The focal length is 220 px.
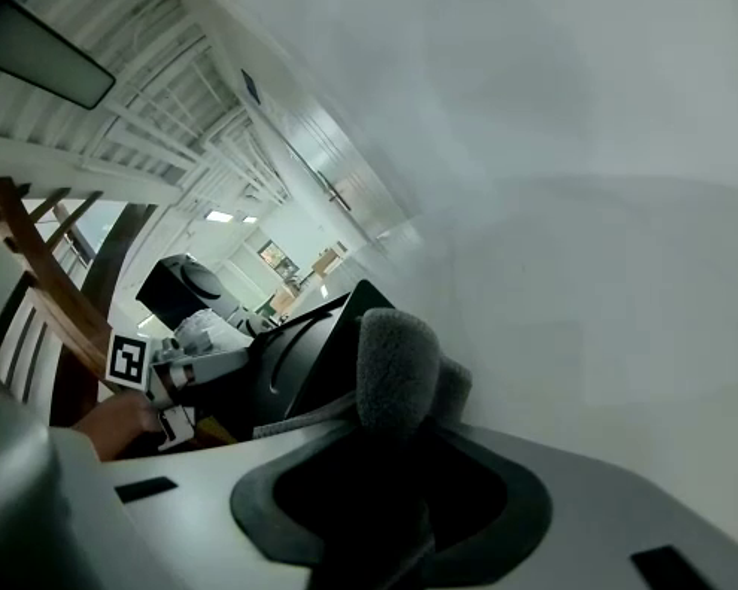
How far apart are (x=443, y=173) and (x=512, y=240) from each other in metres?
0.297

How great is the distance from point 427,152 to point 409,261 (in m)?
0.259

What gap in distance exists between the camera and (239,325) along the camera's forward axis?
212.6 centimetres

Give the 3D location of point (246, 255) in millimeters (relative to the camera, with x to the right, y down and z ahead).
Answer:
(-2674, -871, 4644)

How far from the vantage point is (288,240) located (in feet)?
16.042

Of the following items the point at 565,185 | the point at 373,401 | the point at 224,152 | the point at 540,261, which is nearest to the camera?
the point at 373,401

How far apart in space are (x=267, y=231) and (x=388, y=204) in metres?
4.552

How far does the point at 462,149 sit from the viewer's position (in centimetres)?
34.2

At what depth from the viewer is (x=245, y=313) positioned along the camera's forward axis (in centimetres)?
242.2

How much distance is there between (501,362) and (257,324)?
8.925ft

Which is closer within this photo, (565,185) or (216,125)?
(565,185)

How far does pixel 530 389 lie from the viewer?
11.9 cm

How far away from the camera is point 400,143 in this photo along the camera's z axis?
1.598 feet

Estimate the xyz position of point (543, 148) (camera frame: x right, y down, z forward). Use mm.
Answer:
(218, -194, 211)

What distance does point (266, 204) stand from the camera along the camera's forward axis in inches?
168.35

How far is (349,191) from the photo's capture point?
1254mm

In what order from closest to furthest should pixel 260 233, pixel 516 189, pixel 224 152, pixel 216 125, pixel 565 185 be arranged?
pixel 565 185, pixel 516 189, pixel 216 125, pixel 224 152, pixel 260 233

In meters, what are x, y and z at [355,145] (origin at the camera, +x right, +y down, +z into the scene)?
(-0.053, -0.510, 0.694)

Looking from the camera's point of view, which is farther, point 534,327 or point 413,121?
point 413,121

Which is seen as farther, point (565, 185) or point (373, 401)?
point (565, 185)

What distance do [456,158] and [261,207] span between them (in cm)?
477.9

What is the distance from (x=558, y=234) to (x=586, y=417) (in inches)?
6.98

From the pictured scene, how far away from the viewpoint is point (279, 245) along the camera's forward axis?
4.840 metres
